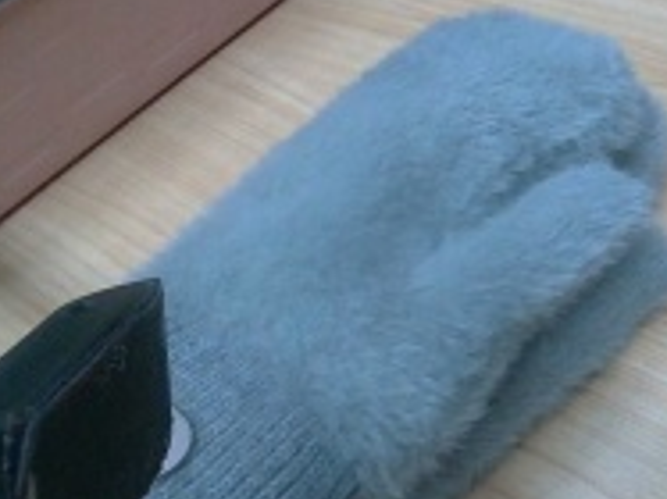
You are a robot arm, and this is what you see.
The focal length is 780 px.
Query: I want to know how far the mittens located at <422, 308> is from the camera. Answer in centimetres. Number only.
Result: 18.8
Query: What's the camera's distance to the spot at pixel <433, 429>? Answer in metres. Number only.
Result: 0.172
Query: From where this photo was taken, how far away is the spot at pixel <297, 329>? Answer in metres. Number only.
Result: 0.194
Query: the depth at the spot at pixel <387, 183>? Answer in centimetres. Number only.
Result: 21.0
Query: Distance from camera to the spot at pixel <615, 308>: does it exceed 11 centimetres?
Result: Yes
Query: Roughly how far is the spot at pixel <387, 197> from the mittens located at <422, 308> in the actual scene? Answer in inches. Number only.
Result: 1.4
